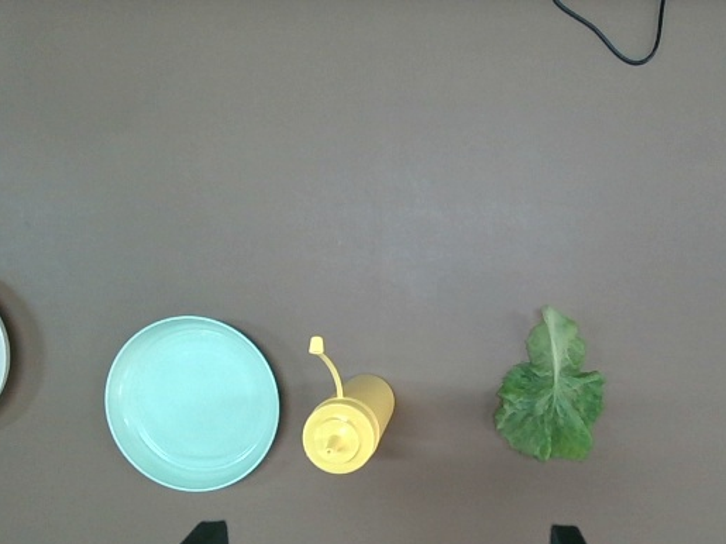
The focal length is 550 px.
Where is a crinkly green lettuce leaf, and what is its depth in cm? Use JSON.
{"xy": [550, 400], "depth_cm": 59.6}
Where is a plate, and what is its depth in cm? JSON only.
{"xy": [191, 391], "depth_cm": 62.1}
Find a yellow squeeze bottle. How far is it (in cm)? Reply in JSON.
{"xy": [344, 430], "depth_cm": 44.9}
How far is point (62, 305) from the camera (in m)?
0.627
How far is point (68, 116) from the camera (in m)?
0.609
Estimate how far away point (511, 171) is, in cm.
59.5
